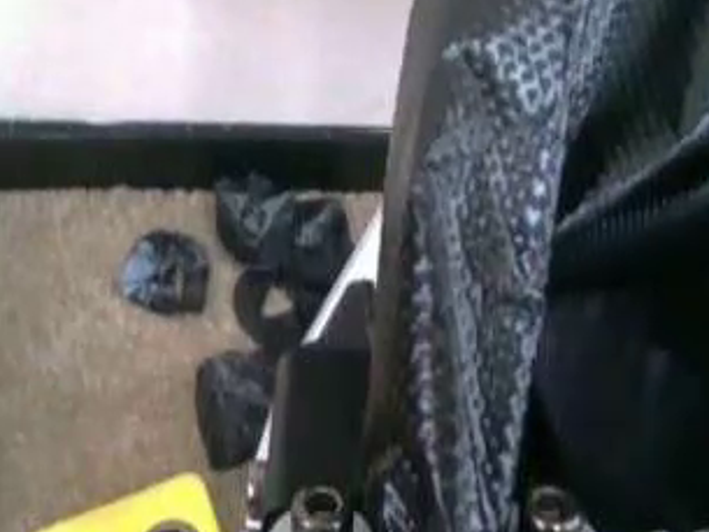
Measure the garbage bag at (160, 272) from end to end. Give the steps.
Actual size ≈ 6.2 cm
Opposite edges: (122, 272), (208, 272)
Size in the image = 208 − 122 = 86 px
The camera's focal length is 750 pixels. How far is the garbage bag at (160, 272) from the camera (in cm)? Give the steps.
Depth = focal length × actual size / size in the image = 750 × 6.2 / 86 = 54.1 cm
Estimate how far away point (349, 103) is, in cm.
56.4
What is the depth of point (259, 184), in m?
0.59
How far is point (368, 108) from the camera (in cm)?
57.2
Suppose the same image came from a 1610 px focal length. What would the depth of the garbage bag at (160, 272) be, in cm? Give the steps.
Depth = focal length × actual size / size in the image = 1610 × 6.2 / 86 = 116.1 cm
